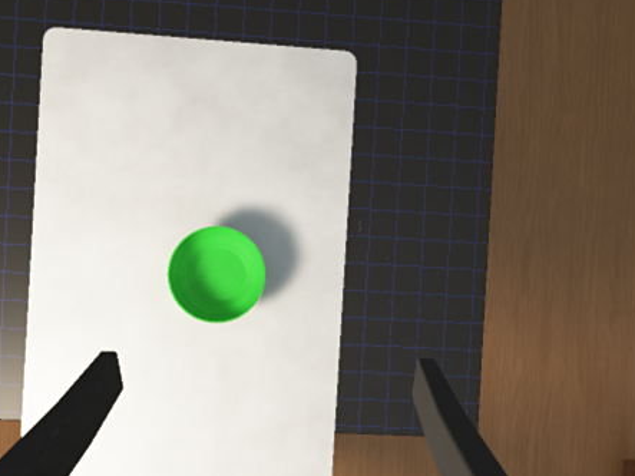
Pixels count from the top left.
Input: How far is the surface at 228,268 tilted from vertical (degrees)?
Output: 90
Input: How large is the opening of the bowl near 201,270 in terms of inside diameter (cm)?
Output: 9
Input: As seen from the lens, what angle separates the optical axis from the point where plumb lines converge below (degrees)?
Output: 7
